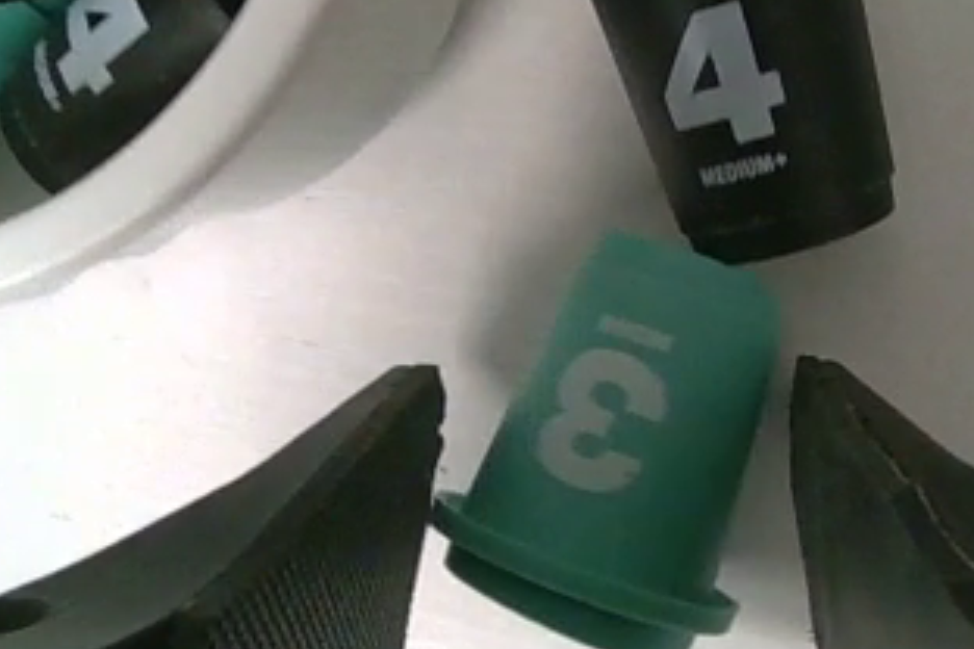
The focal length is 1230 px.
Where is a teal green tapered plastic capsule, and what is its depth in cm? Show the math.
Position in the image: (588, 525)
Opposite edges: (552, 628), (731, 270)
Apparent span = sqrt((731 - 552)^2 + (628 - 270)^2) = 400 px
Physical span: about 4.3 cm
Depth = focal length * physical span / apparent span = 1230 * 4.3 / 400 = 13.2 cm
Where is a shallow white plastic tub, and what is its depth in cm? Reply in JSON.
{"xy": [344, 20], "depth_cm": 10.4}
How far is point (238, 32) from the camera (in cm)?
9.7
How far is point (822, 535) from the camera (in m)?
0.12
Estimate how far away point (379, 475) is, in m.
0.12
